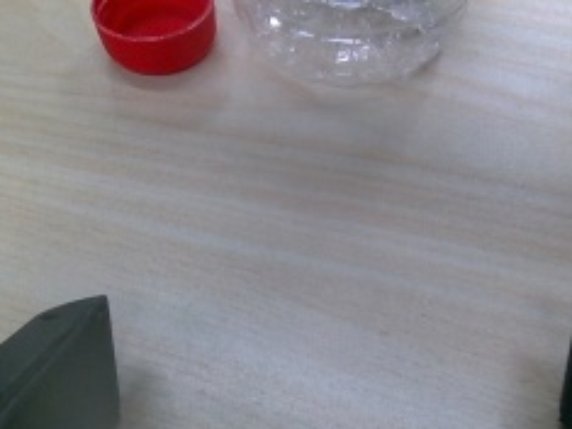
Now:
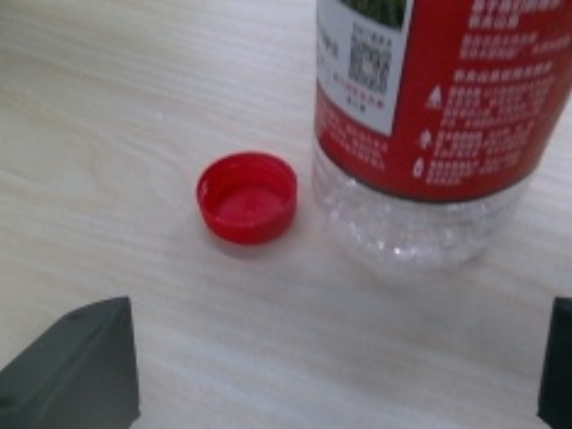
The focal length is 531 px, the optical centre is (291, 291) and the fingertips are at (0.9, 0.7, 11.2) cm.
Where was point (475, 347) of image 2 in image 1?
[436, 158]
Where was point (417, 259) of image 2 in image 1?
[360, 73]
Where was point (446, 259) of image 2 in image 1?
[393, 71]
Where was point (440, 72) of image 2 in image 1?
out of view
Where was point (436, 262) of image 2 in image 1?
[382, 74]
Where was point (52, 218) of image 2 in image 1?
out of view
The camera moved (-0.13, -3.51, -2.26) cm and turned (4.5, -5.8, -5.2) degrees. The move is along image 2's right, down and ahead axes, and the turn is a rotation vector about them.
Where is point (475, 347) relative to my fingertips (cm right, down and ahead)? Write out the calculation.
In image 1: (436, 158)
Lens distortion: small
With the camera's turn undone = (436, 158) rotated by (-4.5, 5.8, 5.2) degrees = (503, 214)
Disparity in y = 214 - 347 = -133 px
Pixels from centre = 214 - 291 = -77 px
Depth = (focal length · move down - pixels from centre · move ahead) / disparity = (531 · (-3.51) - (-77) · (-2.26)) / (-133) = (-1863.81 - 174.02) / (-133) = -2037.83 / (-133) = 15.3 cm
Right of the camera = (x - centre x) · depth / focal length = (475 - 291) · 15.3 / 531 = 5.3 cm
Down from the camera = (y - centre y) · depth / focal length = (347 - 291) · 15.3 / 531 = 1.6 cm
Offset = (right, down, depth) - fingertips = (5.3, 1.6, 15.3) - (0.9, 0.7, 11.2) = (4.4, 0.9, 4.1) cm
Between the fingers? no
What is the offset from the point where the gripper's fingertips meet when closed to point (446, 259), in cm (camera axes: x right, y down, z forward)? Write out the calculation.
In image 1: (393, 71)
Lens distortion: small
With the camera's turn undone = (393, 71) rotated by (-4.5, 5.8, 5.2) degrees = (464, 126)
Disparity in y = 126 - 259 = -133 px
Pixels from centre = 126 - 291 = -165 px
Depth = (focal length · move down - pixels from centre · move ahead) / disparity = (531 · (-3.51) - (-165) · (-2.26)) / (-133) = (-1863.81 - 372.9) / (-133) = -2236.71 / (-133) = 16.8 cm
Right of the camera = (x - centre x) · depth / focal length = (446 - 291) · 16.8 / 531 = 4.9 cm
Down from the camera = (y - centre y) · depth / focal length = (259 - 291) · 16.8 / 531 = -1.0 cm
Offset = (right, down, depth) - fingertips = (4.9, -1.0, 16.8) - (0.9, 0.7, 11.2) = (4.0, -1.7, 5.6) cm
Between the fingers? no
